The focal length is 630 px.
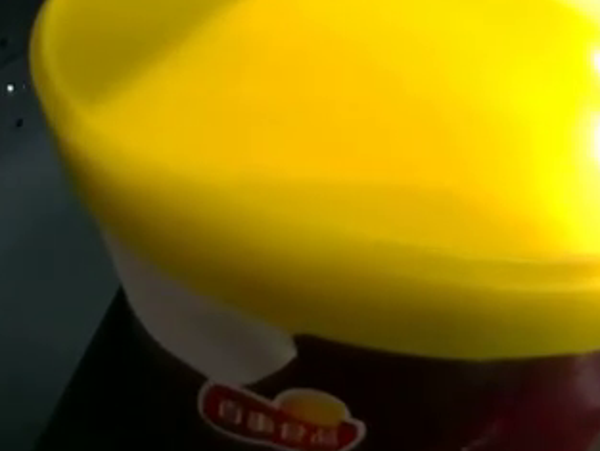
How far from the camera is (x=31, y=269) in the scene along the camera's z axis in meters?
0.298

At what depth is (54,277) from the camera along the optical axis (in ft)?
0.973

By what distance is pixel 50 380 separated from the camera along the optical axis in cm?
26.2

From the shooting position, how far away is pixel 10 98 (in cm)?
34.8

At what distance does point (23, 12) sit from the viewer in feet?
1.105

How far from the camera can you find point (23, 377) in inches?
10.33
